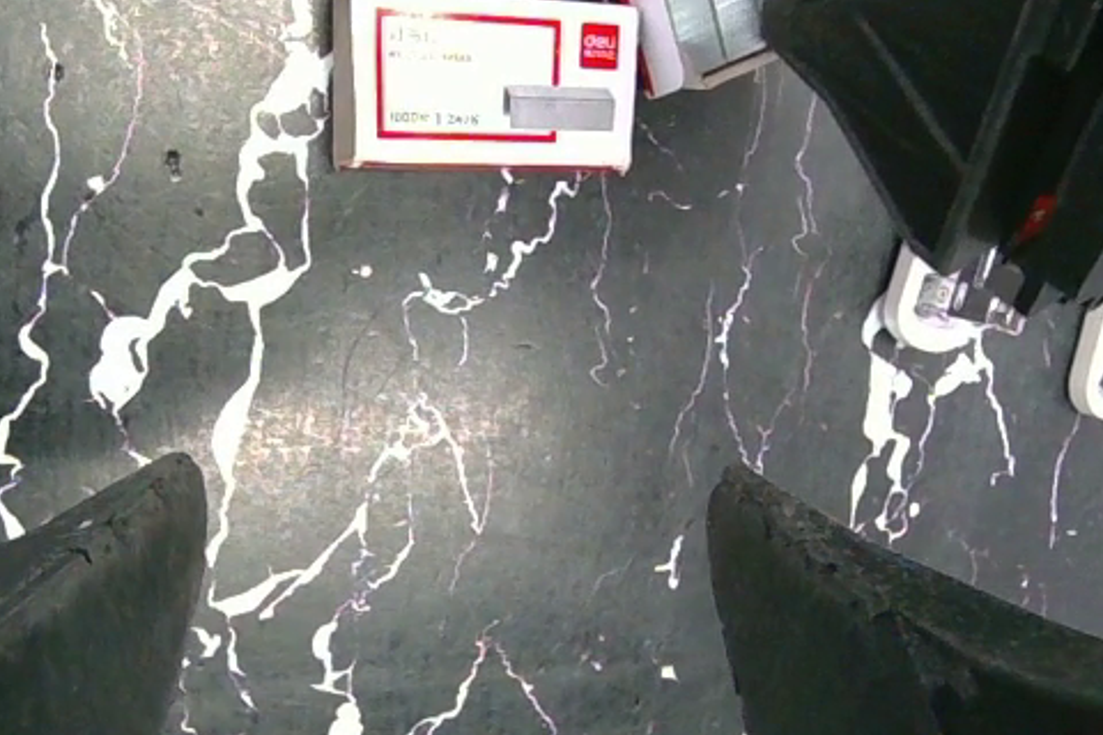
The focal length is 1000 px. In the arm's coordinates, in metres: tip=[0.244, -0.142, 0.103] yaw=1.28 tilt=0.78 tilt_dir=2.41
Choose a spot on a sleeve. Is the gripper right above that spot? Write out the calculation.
Sleeve: at (486, 76)
Going straight down, the gripper lands at: (306, 374)
Offset right in the picture ≈ 0.037 m
Offset up in the picture ≈ 0.068 m
Picture right, in the arm's axes = (cos(yaw), sin(yaw)) = (cos(1.28), sin(1.28)) = (0.287, 0.958)
Picture up, in the arm's axes = (-sin(yaw), cos(yaw)) = (-0.958, 0.287)
Move = offset right × picture right + offset up × picture up = 0.037 × (0.287, 0.958) + 0.068 × (-0.958, 0.287) = (-0.055, 0.055) m
Goal = tip + move = (0.244, -0.142) + (-0.055, 0.055) = (0.189, -0.087) m
Distance to move = √((-0.055)² + 0.055²) = 0.078 m
Lined up (within 0.02 m)? 0.078 ≥ 0.02, so no
